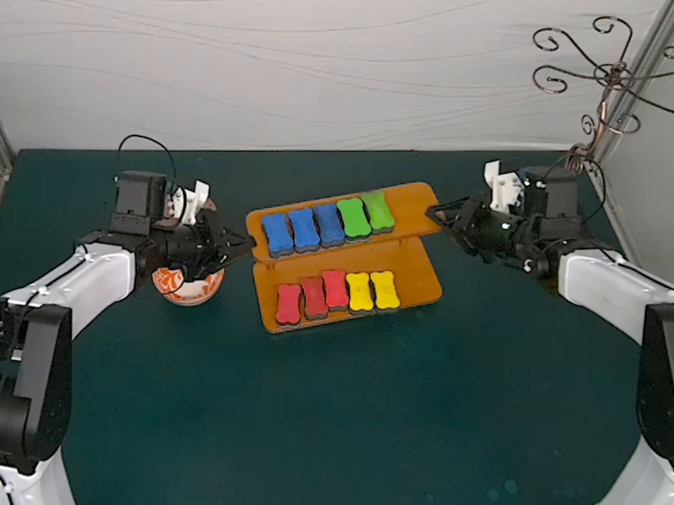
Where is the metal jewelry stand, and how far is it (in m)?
(618, 86), 0.894 m
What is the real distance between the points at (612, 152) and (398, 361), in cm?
64.5
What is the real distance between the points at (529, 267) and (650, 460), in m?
0.251
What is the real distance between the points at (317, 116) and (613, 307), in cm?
69.6
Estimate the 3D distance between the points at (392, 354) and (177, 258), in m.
0.384
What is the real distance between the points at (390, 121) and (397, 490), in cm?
67.4
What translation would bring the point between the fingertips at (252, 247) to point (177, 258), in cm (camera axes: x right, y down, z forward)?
-9.6, 0.9, -9.8
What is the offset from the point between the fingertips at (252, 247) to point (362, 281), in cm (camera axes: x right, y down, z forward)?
17.4, 5.9, 9.1
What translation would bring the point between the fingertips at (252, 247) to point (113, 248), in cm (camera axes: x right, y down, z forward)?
-14.8, -1.2, -22.1
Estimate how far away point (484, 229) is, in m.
0.853
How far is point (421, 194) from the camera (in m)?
0.987
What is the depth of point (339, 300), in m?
0.992
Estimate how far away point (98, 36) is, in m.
1.063
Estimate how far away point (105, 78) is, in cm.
112.3
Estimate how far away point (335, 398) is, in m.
0.919
